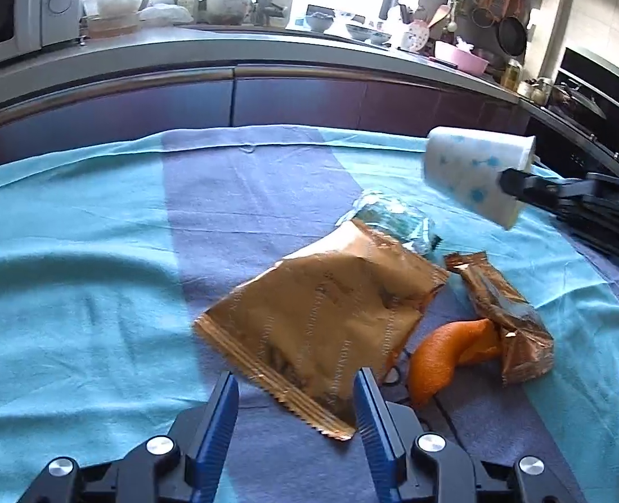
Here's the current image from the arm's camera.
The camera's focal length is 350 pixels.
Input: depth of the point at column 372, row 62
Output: ~28.1 inches
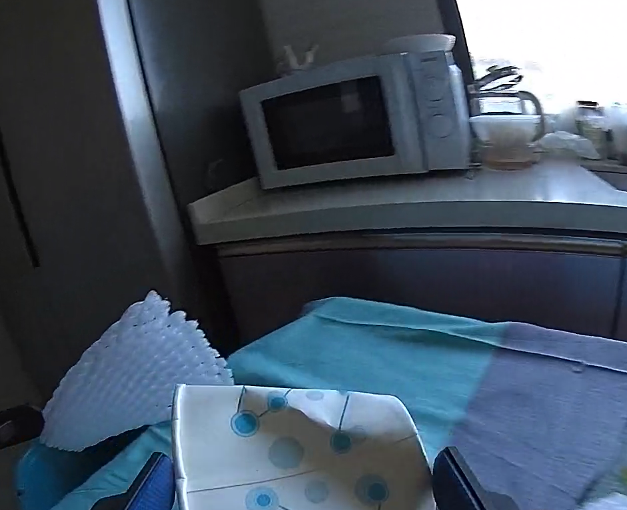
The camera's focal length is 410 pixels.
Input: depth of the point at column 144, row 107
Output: ~27.3 inches
